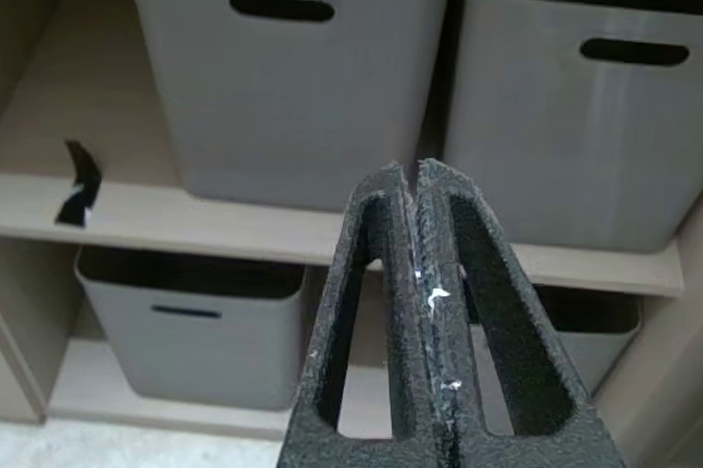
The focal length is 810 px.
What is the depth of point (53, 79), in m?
0.962
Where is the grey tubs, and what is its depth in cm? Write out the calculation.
Pixel: (293, 63)
Edges: (148, 53), (430, 77)
Span in pixels = √((430 − 148)² + (77 − 53)²) = 283 px
Physical span ≈ 24.4 cm
Distance from the camera = focal length × physical span ÷ span in pixels = 810 × 24.4 ÷ 283 = 69.8 cm
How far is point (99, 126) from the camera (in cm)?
92.0
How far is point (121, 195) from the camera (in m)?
0.860
